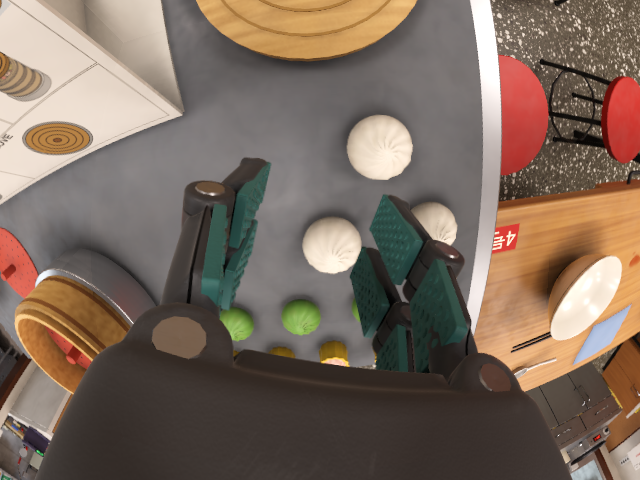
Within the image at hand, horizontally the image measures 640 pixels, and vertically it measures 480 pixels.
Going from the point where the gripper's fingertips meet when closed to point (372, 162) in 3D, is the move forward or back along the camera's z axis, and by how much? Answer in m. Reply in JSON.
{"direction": "forward", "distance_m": 0.074}

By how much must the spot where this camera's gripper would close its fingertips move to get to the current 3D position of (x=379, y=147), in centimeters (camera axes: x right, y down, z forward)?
(4.4, -6.5, 6.6)

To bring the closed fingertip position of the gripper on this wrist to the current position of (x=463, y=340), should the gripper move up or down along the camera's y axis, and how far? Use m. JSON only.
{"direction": "down", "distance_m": 0.024}

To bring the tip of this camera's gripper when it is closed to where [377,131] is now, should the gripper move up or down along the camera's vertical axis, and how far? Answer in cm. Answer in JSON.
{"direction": "up", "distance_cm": 7.7}

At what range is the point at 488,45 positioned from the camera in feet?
0.61

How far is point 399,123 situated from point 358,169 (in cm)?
4.7

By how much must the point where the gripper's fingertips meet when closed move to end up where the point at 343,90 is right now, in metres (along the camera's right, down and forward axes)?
(0.021, -0.115, 0.075)

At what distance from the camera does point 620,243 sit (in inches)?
15.23

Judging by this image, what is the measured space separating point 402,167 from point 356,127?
4.5cm

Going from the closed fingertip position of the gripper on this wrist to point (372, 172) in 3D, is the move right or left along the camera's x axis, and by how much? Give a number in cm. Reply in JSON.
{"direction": "right", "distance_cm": 4.2}

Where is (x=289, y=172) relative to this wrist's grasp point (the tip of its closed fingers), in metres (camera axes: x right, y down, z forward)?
(-0.023, -0.056, 0.107)

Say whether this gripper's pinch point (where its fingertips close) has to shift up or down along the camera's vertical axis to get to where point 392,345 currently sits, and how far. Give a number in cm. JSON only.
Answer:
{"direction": "down", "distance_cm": 3.7}

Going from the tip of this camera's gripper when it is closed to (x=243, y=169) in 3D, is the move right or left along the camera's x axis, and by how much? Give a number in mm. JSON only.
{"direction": "left", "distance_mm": 27}

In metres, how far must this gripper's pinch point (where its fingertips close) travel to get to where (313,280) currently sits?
0.17

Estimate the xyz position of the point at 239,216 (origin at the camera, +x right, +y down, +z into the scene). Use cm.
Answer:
(-2.6, -0.8, 9.1)

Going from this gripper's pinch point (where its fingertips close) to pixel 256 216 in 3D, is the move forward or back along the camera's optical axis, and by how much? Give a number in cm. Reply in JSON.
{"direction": "forward", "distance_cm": 12.6}

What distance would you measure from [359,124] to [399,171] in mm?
47

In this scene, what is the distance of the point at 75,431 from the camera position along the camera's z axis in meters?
0.02

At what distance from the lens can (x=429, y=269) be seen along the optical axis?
90mm

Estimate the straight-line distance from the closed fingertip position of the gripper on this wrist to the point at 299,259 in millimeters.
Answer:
150
